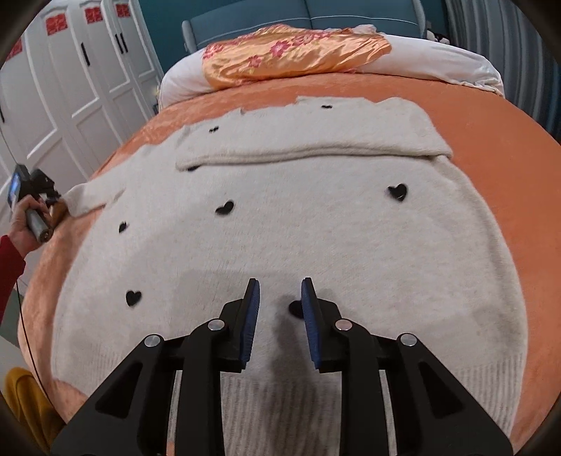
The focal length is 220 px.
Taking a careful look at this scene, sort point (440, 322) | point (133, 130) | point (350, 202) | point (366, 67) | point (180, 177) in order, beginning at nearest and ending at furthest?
point (440, 322) < point (350, 202) < point (180, 177) < point (366, 67) < point (133, 130)

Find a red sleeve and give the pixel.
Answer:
(8,259)

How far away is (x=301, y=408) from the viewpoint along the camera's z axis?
93mm

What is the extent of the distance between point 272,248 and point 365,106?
31.5 centimetres

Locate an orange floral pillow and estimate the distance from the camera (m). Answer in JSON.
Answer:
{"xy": [290, 52], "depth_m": 0.598}

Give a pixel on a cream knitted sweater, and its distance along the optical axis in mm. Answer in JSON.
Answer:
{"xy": [315, 228], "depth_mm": 177}

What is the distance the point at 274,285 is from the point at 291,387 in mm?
72

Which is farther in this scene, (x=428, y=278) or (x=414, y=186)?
(x=414, y=186)

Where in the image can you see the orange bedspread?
(501, 147)

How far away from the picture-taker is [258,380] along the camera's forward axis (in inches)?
4.31

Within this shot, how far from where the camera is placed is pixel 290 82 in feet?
1.992

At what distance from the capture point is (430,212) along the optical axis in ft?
0.501

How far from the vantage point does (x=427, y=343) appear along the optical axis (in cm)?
9.5

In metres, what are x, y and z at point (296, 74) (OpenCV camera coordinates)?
(0.063, -0.573, 0.660)

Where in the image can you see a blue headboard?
(280, 13)

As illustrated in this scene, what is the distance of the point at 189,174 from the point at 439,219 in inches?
12.44

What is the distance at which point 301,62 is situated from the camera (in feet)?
2.015

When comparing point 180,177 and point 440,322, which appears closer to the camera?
point 440,322

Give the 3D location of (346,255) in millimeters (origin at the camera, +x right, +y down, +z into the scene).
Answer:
(50, 19, 154)

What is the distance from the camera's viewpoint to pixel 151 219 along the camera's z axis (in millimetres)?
246

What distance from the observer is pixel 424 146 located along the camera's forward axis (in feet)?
0.675

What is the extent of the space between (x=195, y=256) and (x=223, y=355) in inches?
5.24
